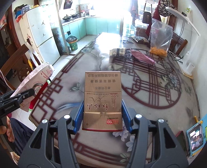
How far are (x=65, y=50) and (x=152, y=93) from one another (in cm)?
200.1

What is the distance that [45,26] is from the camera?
3.258 ft

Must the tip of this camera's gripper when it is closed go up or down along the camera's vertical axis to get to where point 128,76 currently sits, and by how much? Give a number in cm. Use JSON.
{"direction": "up", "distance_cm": 5.7}

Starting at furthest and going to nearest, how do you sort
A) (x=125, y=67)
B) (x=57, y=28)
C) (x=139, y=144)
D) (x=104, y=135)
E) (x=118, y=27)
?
(x=118, y=27), (x=57, y=28), (x=125, y=67), (x=104, y=135), (x=139, y=144)

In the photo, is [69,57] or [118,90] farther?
[69,57]

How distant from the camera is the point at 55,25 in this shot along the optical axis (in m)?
1.222

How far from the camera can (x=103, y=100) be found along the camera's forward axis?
107mm

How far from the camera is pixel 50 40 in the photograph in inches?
50.14

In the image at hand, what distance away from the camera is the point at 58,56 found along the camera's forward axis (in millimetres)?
1683

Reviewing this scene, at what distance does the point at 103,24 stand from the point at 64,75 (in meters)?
2.598

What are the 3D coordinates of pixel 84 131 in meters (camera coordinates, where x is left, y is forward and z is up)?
(0.055, 0.202, -0.154)

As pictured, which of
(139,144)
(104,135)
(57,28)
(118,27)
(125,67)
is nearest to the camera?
(139,144)

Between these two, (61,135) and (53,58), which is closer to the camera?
(61,135)

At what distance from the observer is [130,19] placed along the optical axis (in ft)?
2.761

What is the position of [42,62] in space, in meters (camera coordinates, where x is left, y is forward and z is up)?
(1.356, 1.360, 0.418)

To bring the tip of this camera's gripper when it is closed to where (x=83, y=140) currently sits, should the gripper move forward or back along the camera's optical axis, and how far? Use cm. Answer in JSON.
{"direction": "forward", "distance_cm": 5.4}

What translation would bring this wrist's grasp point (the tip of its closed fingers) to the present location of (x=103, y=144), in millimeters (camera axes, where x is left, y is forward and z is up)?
(0, 48, -148)

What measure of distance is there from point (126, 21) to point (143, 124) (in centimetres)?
127.1

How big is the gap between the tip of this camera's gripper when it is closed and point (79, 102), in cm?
16.5

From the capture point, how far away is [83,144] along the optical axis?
0.576 ft

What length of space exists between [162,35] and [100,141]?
2.266 ft

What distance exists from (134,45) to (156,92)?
0.410 metres

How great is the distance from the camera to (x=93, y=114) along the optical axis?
0.330 ft

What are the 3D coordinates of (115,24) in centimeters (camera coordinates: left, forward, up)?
(-38.5, 206.2, 180.2)

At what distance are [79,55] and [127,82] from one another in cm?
31.9

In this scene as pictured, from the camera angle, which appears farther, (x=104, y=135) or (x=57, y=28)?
(x=57, y=28)

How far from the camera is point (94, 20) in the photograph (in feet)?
6.902
